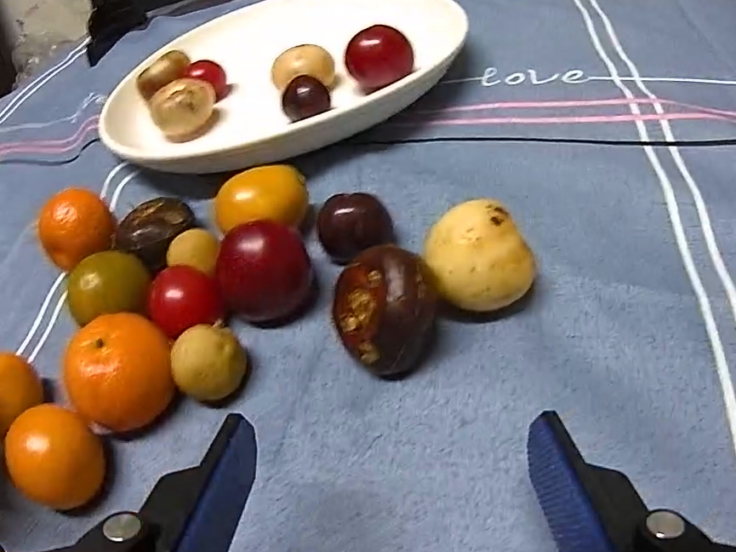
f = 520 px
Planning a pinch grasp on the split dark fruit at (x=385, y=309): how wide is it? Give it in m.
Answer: 0.036 metres
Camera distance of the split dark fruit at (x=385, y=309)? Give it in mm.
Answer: 161 millimetres
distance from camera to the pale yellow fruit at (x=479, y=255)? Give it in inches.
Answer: 6.6 inches
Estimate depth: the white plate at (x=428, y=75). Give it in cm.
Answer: 25.7 centimetres
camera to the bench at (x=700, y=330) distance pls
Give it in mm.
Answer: 164 millimetres
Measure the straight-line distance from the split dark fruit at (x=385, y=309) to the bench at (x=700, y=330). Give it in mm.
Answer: 112 millimetres
